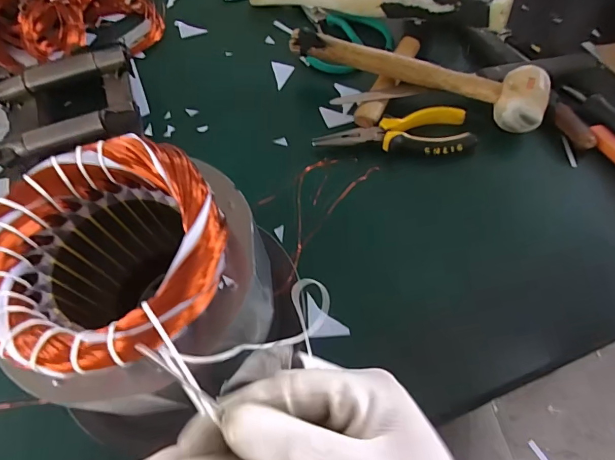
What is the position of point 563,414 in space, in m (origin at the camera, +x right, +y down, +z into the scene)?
(0.646, 0.467, 1.004)

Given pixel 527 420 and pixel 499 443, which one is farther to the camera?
pixel 527 420

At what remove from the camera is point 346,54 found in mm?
425

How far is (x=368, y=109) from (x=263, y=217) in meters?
0.158

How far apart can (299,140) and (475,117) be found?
7.32 inches

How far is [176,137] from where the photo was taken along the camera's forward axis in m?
0.441

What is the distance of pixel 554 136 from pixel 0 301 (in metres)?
0.464

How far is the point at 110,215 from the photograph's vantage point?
0.253m

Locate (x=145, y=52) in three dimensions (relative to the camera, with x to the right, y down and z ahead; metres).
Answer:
(-0.210, -0.231, 0.518)

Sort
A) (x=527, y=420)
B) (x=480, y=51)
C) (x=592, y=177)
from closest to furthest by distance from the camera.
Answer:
(x=592, y=177) < (x=480, y=51) < (x=527, y=420)

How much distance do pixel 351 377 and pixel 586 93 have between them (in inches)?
16.78

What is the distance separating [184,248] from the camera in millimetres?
189

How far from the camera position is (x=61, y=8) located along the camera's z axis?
19.83 inches

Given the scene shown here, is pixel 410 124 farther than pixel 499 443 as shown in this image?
No

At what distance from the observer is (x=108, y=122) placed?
0.389m

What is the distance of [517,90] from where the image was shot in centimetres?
37.4

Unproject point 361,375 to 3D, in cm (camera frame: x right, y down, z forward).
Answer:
(2.5, 6.6, 18.1)

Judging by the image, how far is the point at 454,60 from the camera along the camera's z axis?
49.5 cm

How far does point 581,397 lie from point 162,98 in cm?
118.5

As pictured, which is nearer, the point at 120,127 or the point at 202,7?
the point at 120,127

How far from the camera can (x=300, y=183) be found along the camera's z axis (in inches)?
12.49

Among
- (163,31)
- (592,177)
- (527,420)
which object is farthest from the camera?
(527,420)

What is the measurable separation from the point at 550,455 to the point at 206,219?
1127mm
